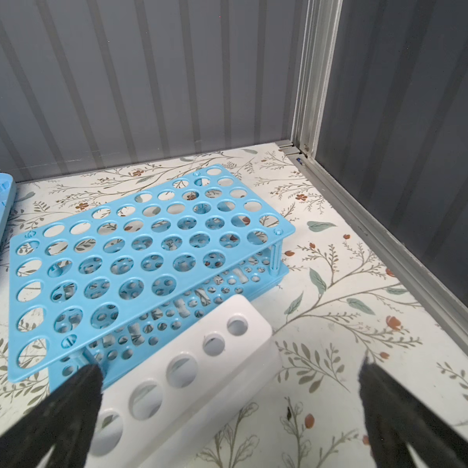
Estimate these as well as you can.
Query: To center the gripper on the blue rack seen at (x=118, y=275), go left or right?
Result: Easy: left.
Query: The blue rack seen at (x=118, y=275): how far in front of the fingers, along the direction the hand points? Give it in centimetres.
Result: Roughly 9.1 cm.
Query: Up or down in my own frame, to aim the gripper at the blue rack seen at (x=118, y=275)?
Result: It's down in the gripper's frame.
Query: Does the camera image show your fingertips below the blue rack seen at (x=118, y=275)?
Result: Yes.
